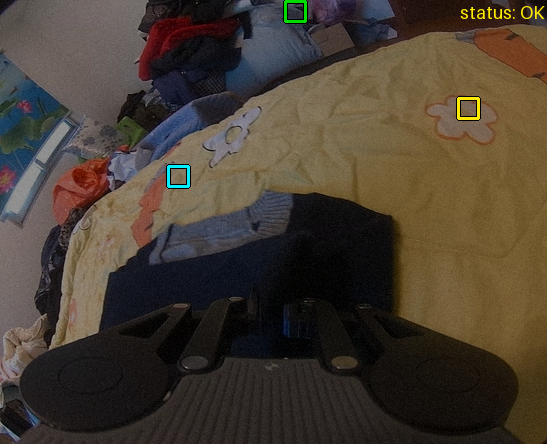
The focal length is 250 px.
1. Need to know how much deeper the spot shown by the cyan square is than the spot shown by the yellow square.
Around 23.4 centimeters
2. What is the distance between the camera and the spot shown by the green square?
Around 109.7 centimeters
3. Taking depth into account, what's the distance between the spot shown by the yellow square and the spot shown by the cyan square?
Around 39.3 centimeters
